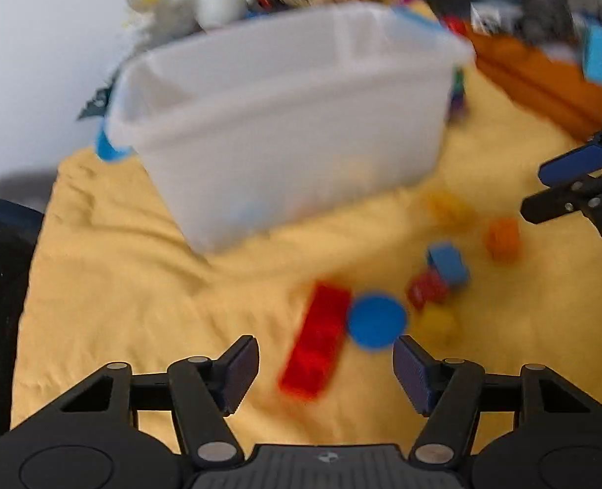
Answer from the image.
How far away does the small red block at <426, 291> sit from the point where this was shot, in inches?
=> approximately 8.5in
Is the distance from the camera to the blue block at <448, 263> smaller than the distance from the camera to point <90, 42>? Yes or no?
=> yes
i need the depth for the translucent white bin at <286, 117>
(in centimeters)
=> approximately 22.8cm
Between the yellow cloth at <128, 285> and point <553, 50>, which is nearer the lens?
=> the yellow cloth at <128, 285>
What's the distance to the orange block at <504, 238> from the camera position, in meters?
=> approximately 0.235m
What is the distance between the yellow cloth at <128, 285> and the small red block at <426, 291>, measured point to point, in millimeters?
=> approximately 221mm
